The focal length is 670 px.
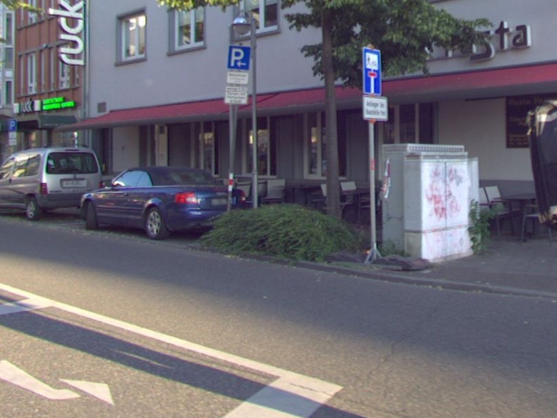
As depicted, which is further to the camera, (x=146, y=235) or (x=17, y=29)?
(x=17, y=29)

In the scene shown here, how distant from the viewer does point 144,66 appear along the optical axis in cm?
2263

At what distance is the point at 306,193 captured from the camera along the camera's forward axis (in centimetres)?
1685

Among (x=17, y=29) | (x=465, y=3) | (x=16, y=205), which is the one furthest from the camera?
(x=17, y=29)

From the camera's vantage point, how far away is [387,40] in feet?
32.8

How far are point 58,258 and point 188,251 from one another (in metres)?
2.00

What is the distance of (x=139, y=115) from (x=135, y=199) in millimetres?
8796

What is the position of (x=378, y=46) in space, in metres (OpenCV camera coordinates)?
(1.60, -2.52, 10.51)

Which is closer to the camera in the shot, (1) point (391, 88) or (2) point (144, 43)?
(1) point (391, 88)

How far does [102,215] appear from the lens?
14.6m

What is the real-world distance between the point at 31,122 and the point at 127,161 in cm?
473

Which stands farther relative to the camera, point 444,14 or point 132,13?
point 132,13

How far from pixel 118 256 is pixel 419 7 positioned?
616cm

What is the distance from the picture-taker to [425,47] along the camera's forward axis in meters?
11.6

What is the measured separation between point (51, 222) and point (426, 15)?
1187 cm

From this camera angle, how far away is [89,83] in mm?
25642

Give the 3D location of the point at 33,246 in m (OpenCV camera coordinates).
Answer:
(-4.31, 0.61, 13.12)

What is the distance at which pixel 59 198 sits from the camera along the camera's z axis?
17.8 meters

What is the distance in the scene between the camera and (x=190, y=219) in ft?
41.7

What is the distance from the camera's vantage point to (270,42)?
17.7 m

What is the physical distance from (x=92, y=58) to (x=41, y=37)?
4628mm

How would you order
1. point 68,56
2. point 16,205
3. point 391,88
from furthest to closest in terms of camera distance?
point 68,56
point 16,205
point 391,88

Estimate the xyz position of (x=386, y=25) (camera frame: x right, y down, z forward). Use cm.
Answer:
(181, -299, 1099)
